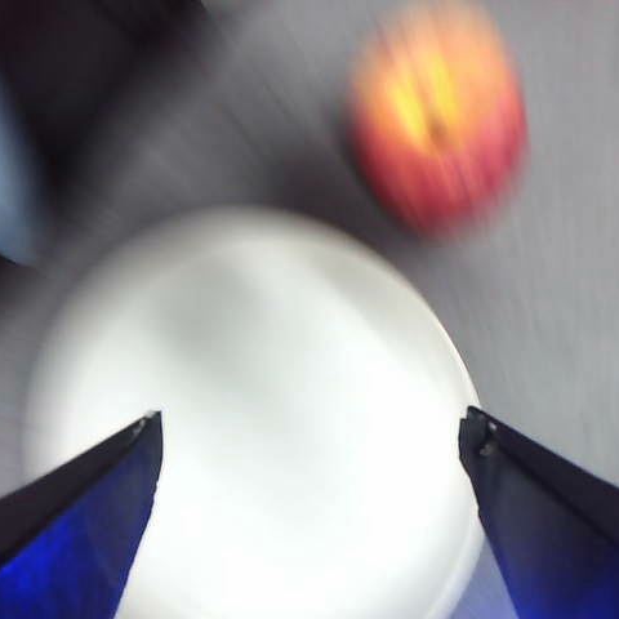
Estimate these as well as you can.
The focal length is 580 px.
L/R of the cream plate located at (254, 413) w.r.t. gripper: Left
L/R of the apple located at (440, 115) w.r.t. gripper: Right
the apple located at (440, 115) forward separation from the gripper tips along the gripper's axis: 13.2 cm
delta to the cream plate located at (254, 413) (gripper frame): 2.9 cm left, then 7.8 cm down, then 13.9 cm forward
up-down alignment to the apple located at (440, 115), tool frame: 6.3 cm up
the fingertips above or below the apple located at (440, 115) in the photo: Below
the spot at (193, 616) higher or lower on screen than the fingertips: Lower
